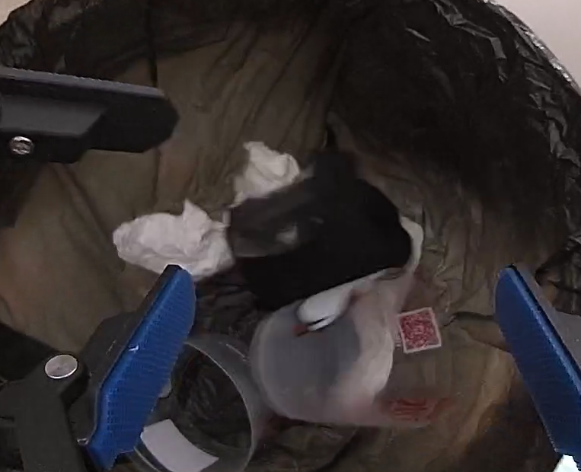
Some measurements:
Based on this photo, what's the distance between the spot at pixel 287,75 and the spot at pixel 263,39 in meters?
0.025 m

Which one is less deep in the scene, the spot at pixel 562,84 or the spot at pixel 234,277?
the spot at pixel 562,84

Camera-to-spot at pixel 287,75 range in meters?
I'd say 0.220 m.

